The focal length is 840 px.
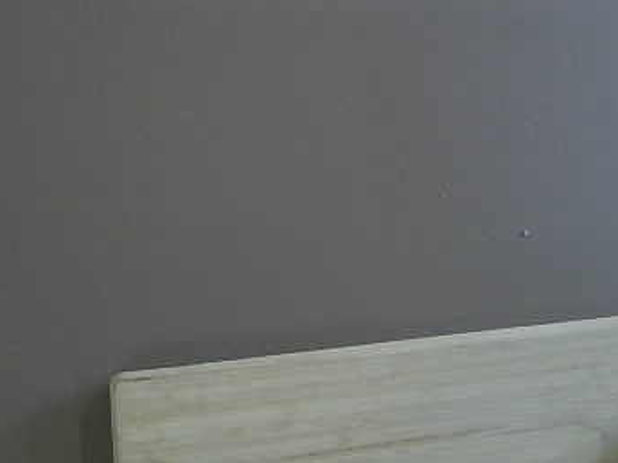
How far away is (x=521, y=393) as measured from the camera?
0.360 m

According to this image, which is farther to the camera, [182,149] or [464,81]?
[464,81]

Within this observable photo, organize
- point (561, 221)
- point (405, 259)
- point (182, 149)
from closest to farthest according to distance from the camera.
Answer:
point (182, 149) < point (405, 259) < point (561, 221)

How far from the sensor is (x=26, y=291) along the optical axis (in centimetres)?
32.0

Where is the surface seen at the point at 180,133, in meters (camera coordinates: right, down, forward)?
(-0.053, -0.040, 0.343)

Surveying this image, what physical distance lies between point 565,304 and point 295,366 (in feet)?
0.454

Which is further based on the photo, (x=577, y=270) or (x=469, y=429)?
(x=577, y=270)

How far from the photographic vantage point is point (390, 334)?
1.193 ft

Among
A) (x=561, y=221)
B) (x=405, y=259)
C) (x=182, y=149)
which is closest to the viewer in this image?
(x=182, y=149)

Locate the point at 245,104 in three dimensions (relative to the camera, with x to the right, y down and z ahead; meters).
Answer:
(-0.027, -0.054, 0.353)

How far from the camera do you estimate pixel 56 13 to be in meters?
0.332

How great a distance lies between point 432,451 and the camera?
346 mm

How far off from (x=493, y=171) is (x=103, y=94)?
0.583ft

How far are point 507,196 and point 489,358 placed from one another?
7.7 cm

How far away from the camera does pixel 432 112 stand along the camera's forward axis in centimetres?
37.9

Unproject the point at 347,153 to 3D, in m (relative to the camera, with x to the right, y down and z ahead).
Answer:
(0.017, -0.034, 0.365)

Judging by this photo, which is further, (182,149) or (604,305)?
(604,305)

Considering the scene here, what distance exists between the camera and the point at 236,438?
0.322 metres

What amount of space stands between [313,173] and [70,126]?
10.2cm

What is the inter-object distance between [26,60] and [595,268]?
271 mm

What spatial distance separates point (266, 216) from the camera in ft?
1.153

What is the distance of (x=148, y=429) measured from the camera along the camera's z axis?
0.313 metres

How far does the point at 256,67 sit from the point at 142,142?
5.9cm
